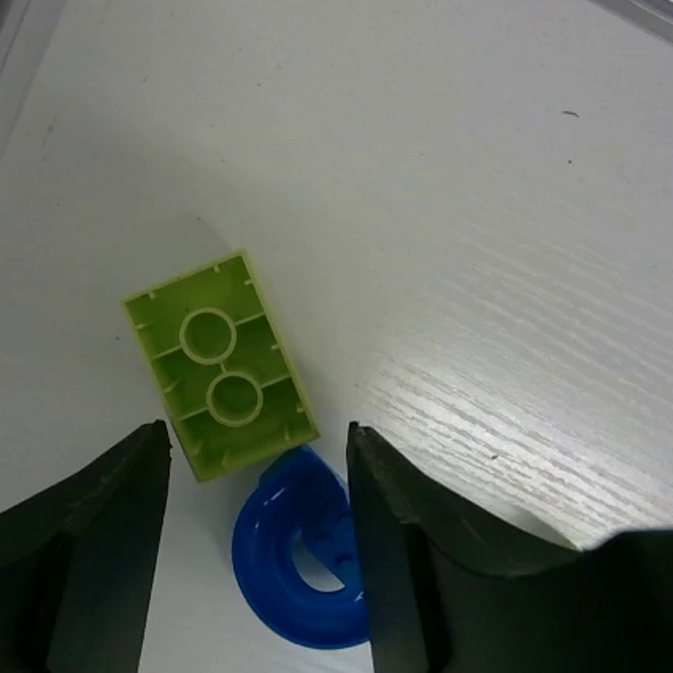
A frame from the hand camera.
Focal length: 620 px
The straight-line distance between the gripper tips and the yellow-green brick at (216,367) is 2 centimetres.
